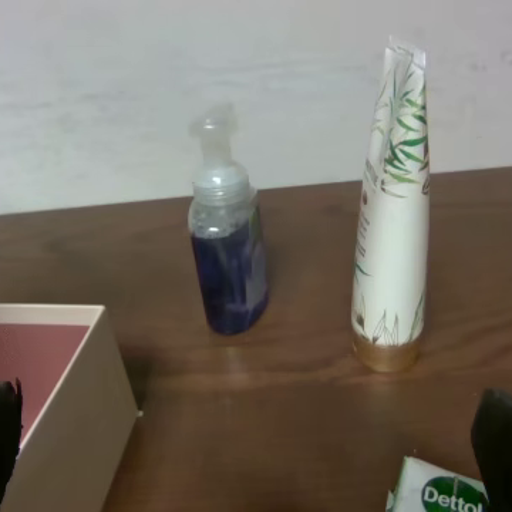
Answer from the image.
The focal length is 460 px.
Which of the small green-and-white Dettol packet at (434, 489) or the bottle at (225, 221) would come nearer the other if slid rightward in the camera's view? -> the bottle
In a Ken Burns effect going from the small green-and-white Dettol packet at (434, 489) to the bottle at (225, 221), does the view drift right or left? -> left
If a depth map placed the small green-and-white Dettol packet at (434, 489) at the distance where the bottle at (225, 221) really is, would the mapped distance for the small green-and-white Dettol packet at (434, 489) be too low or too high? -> too high
